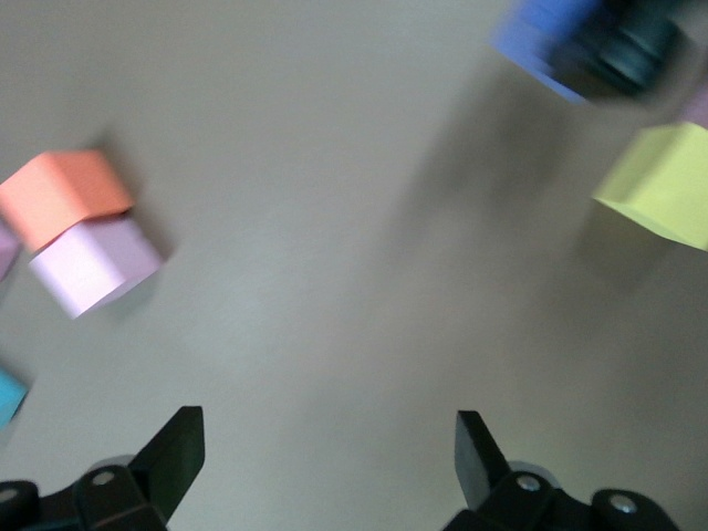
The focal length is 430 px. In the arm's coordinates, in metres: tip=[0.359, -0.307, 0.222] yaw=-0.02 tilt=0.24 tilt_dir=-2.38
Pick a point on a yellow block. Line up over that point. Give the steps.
Yellow block: pixel (664, 183)
Going straight down, the gripper lands at: (389, 274)
Offset right in the image ≈ 0.183 m
Offset up in the image ≈ 0.084 m
Image right, in the arm's axes = (cos(yaw), sin(yaw)) = (cos(-0.02), sin(-0.02)) = (1.000, -0.020)
Image up, in the arm's axes = (-sin(yaw), cos(yaw)) = (0.020, 1.000)
Move = offset right × image right + offset up × image up = 0.183 × (1.000, -0.020) + 0.084 × (0.020, 1.000) = (0.185, 0.080) m
Target = tip + move = (0.359, -0.307) + (0.185, 0.080) = (0.544, -0.227) m
Length of the move = √(0.185² + 0.080²) = 0.202 m
Lined up to begin with (within 0.02 m)? 0.202 ≥ 0.02, so no
